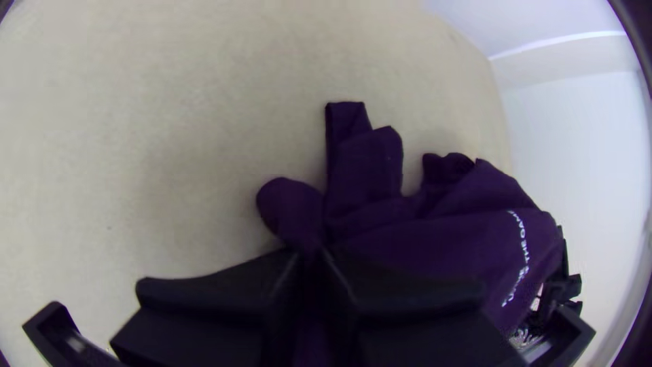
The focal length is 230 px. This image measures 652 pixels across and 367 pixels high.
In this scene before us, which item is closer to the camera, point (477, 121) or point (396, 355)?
point (396, 355)

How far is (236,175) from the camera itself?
13.4 cm

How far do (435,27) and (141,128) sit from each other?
425 mm

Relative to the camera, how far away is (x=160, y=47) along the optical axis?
4.31 inches

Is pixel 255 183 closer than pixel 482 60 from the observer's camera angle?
Yes

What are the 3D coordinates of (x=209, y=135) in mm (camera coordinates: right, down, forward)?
(-59, -31, 127)

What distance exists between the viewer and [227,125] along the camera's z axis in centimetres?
13.3

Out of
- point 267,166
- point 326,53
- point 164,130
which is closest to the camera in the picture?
point 164,130

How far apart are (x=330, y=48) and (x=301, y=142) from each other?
0.091 meters

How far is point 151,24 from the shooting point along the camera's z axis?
104mm

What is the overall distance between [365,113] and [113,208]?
182mm

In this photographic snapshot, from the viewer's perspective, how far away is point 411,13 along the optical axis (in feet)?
0.811

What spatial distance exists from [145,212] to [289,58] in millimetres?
141

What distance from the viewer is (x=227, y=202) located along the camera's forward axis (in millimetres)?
131

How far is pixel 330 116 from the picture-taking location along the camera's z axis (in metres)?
0.162

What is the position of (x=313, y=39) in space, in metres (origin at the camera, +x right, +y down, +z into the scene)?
(0.003, -0.121, 0.164)

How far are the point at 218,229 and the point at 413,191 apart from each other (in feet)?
0.555

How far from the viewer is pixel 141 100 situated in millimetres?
106

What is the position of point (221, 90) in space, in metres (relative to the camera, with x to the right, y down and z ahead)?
(-0.055, -0.061, 0.131)

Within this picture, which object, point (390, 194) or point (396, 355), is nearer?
point (396, 355)

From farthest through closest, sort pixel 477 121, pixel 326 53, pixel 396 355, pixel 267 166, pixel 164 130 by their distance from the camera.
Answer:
1. pixel 477 121
2. pixel 326 53
3. pixel 267 166
4. pixel 164 130
5. pixel 396 355

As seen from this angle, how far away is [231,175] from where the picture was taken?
133 mm

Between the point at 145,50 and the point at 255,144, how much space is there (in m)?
0.103
